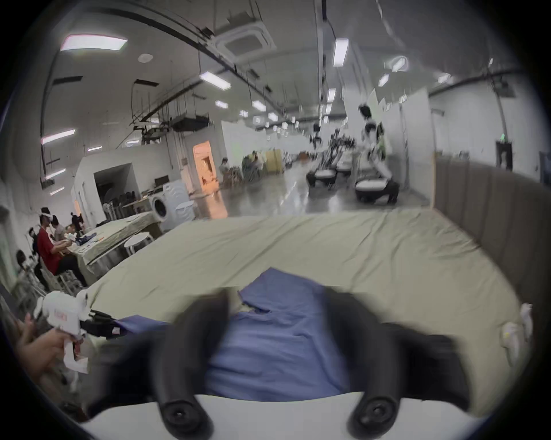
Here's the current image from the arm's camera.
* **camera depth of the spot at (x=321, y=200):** 284.7 centimeters
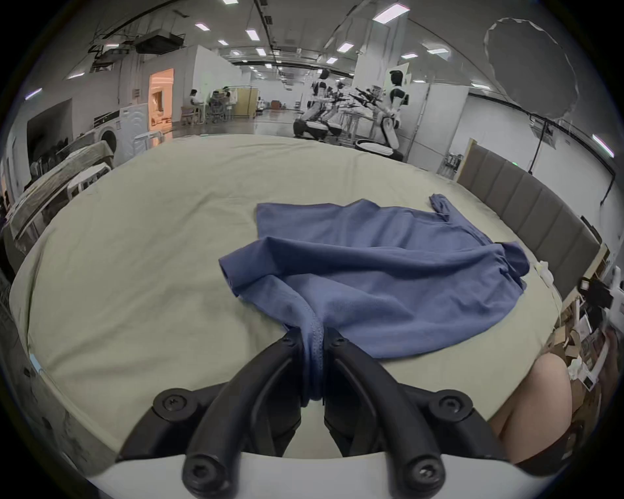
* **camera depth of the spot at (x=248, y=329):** 14.8 centimeters
